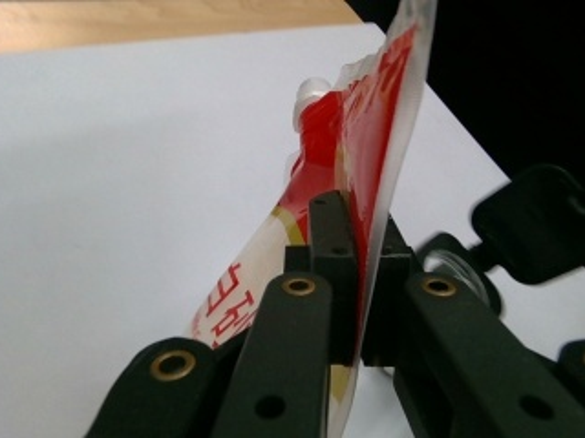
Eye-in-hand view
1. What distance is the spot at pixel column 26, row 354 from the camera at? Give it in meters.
The spot at pixel column 26, row 354 sits about 0.212 m away.
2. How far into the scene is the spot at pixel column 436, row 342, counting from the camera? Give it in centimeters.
Roughly 6.1 cm.
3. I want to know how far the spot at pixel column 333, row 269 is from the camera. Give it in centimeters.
Roughly 8.3 cm from the viewpoint.
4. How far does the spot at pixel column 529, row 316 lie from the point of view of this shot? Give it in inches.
Maybe 16.4 in.
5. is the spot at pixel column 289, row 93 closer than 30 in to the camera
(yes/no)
Yes.
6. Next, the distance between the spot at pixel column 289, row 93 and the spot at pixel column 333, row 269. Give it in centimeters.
About 36.6 cm, straight-line.
